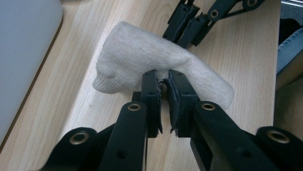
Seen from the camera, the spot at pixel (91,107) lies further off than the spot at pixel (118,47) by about 1 inch.
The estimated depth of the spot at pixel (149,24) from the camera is 6 inches.
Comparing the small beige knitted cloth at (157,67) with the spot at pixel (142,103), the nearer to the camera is the spot at pixel (142,103).
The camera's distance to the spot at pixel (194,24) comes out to 5 inches.
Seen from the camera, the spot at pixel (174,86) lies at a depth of 4 inches.
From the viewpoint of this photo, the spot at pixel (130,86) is 5 inches away.
